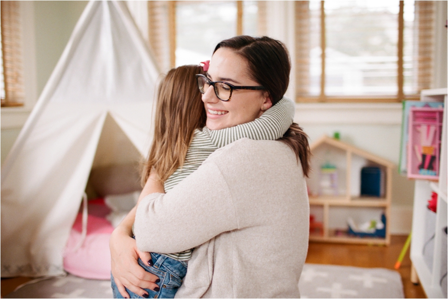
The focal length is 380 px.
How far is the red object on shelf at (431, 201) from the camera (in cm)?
182.5
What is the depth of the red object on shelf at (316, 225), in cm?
279.9
